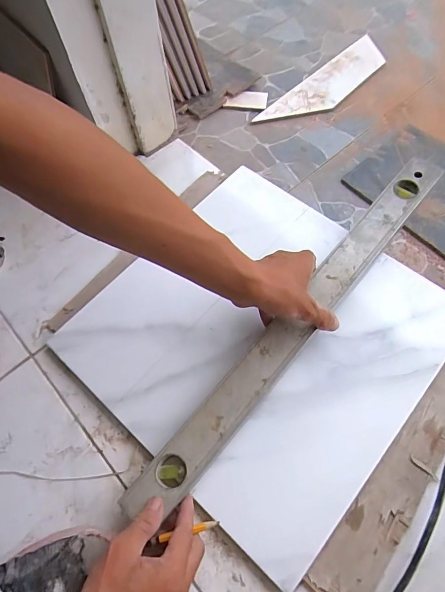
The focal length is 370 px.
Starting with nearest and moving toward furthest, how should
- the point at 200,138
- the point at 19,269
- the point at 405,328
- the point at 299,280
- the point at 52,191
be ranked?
the point at 52,191 → the point at 299,280 → the point at 405,328 → the point at 19,269 → the point at 200,138

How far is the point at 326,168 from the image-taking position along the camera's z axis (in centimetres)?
70.5

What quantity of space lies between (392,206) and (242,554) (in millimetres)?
457

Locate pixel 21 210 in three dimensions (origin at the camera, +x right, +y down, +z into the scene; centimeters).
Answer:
(-32.5, -13.9, 59.8)

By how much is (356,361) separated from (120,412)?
293 mm

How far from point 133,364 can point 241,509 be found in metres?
0.206

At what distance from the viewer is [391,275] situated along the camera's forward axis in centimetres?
49.4

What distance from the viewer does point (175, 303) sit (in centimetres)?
49.0

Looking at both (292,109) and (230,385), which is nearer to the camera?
(230,385)

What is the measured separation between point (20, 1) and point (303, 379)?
24.28 inches

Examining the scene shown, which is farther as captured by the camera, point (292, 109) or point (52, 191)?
point (292, 109)

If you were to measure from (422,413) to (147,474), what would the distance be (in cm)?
31.7

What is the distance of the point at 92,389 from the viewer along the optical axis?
1.503 feet

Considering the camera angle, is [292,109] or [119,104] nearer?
[119,104]

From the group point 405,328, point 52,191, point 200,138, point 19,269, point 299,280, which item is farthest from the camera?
point 200,138

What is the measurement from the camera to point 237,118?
2.509ft

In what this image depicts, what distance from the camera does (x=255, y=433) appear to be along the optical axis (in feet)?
1.381

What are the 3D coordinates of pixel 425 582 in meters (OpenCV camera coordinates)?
(0.202, 0.286, 0.367)

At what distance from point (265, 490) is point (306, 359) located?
6.03 inches

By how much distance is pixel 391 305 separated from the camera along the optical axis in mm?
475

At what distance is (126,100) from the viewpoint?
54.2 centimetres

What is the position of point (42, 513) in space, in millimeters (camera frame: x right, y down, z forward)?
(-198, 241, 406)

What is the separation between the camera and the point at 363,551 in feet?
1.233
